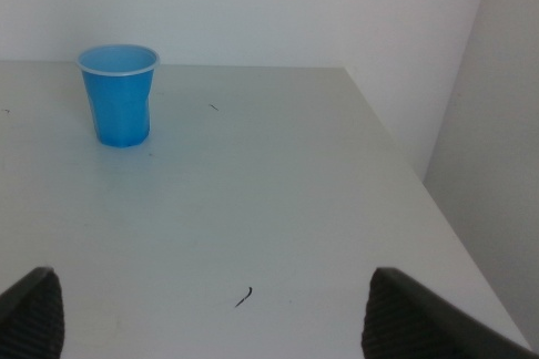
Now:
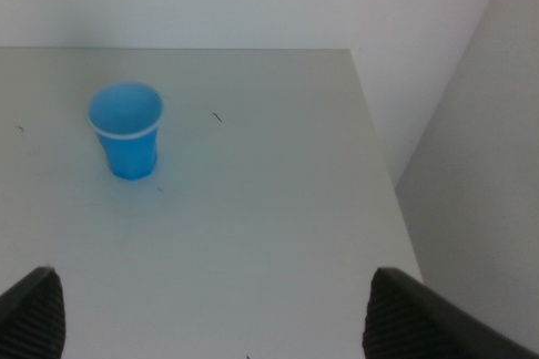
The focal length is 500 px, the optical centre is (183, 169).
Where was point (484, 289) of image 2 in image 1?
[522, 312]
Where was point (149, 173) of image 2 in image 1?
[140, 142]
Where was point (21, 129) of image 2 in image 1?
[8, 111]
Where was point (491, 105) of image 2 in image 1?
[495, 112]
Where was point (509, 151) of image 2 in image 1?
[522, 147]
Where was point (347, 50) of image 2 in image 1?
[343, 69]
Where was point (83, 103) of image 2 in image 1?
[76, 96]
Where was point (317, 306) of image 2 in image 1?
[332, 248]
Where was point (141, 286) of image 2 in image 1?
[124, 228]
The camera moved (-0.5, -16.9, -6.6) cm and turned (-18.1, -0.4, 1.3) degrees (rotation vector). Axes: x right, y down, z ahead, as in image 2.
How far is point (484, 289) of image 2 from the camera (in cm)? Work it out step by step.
Same point in image 1: (522, 312)
Lens distortion: small
Corrected for the turn = (522, 312) rotated by (18.1, 0.4, -1.3) degrees = (516, 143)
Parallax in y = 143 − 289 = -146 px
Pixels from centre = 143 − 169 = -26 px
Depth = (focal length × move down − pixels from centre × move ahead) / parallax = (500 × (-16.9) − (-26) × (-6.6)) / (-146) = (-8450 − 171.6) / (-146) = -8621.6 / (-146) = 59.1 cm
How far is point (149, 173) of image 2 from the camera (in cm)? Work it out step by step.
Same point in image 1: (140, 142)
Lens distortion: small
Corrected for the turn = (140, 142) rotated by (18.1, 0.4, -1.3) degrees = (138, -24)
Parallax in y = -24 − 173 = -197 px
Pixels from centre = -24 − 169 = -193 px
Depth = (focal length × move down − pixels from centre × move ahead) / parallax = (500 × (-16.9) − (-193) × (-6.6)) / (-197) = (-8450 − 1273.8) / (-197) = -9723.8 / (-197) = 49.4 cm
